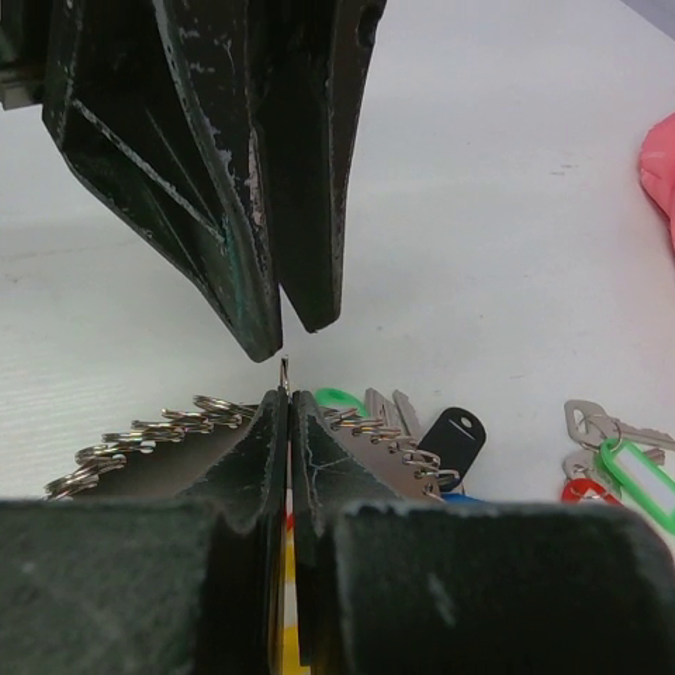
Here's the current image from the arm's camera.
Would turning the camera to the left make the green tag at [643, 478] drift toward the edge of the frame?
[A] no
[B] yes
B
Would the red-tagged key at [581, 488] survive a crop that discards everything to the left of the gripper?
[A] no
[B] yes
B
